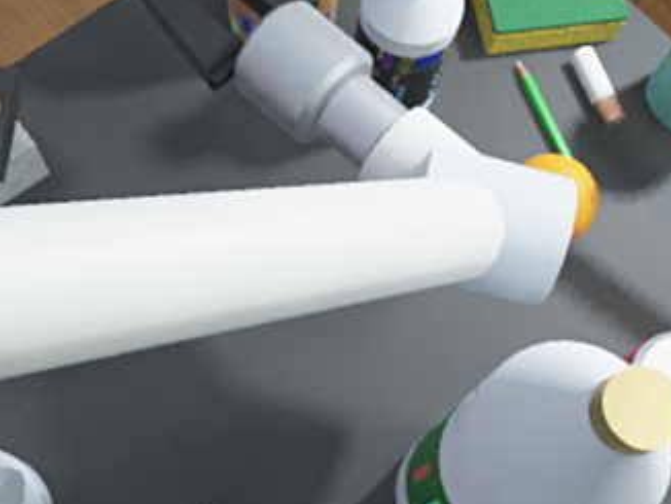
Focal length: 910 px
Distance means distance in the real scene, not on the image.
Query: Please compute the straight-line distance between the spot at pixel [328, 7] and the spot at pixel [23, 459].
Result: ~0.386 metres
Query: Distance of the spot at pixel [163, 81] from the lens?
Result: ~0.702 metres
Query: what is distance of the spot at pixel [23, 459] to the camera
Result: ~0.596 metres
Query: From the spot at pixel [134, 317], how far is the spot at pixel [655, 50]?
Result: ~0.579 metres
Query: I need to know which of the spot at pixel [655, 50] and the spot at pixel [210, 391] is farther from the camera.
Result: the spot at pixel [655, 50]
